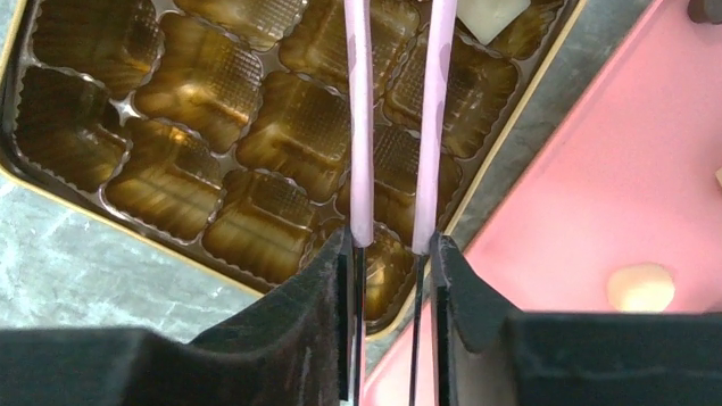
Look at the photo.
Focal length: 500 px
Left or right: which direction should I push the gold tray near <166, 118> to widen its gap from the photo's centre line?
a: right b: left
b: left
Which way, right or left, should you tell someone standing in front of the camera and facing it to turn so the pink tray near <615, 204> is straight ahead?
a: right b: left
b: left
If the camera had to dodge the gold tray near <166, 118>, which way should it dodge, right or left?
a: left b: right
b: right
